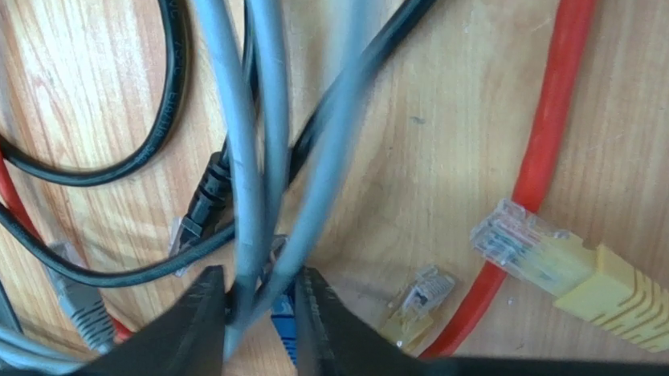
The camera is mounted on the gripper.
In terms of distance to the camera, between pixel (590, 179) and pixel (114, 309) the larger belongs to pixel (114, 309).
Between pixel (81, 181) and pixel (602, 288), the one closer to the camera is pixel (602, 288).
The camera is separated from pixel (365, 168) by 13.4 cm.
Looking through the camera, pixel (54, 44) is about 15.2 cm away.
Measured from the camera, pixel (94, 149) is 16.6 cm away.
